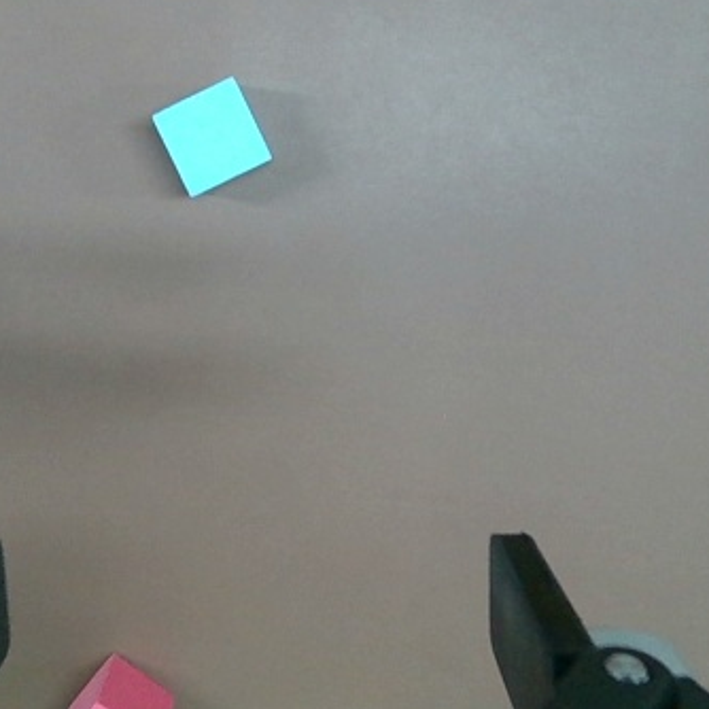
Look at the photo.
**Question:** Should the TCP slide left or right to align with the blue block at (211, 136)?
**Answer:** left

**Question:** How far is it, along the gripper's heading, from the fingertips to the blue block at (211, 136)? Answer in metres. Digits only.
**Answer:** 0.378

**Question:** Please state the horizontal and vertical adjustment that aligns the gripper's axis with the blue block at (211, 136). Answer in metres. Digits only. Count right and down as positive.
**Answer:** [-0.045, -0.088]

